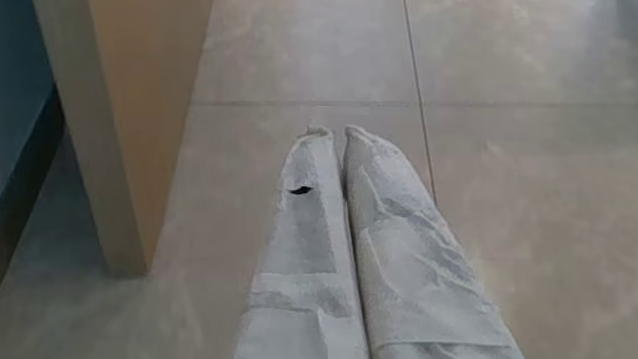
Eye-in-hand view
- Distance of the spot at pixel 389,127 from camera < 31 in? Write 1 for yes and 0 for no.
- 0
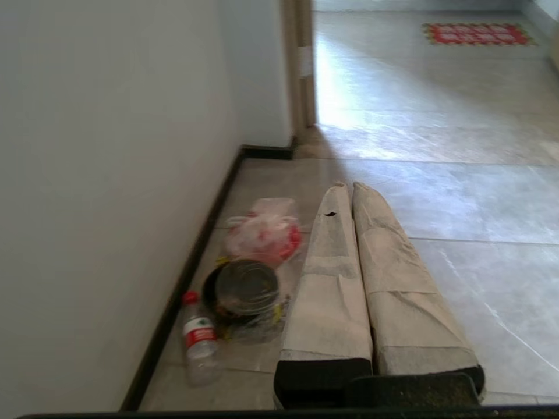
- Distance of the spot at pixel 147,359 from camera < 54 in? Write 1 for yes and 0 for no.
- 1
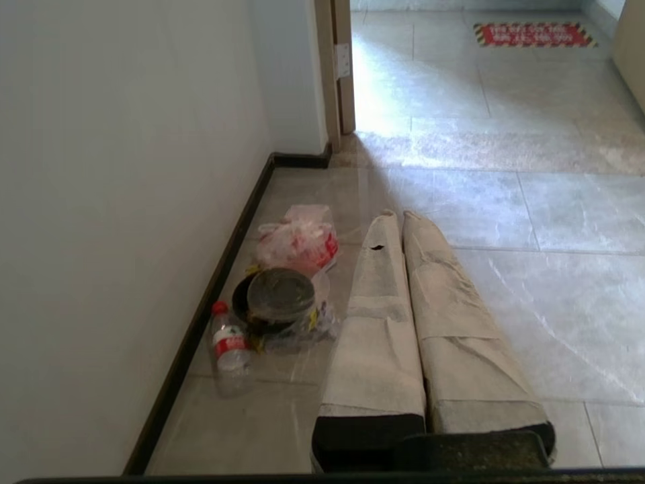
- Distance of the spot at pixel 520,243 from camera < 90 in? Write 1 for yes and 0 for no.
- 1
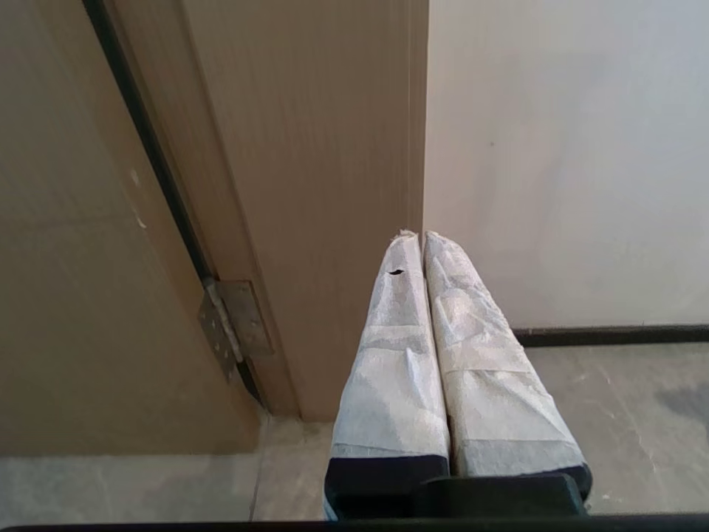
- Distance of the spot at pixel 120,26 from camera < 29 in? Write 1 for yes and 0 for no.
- 1
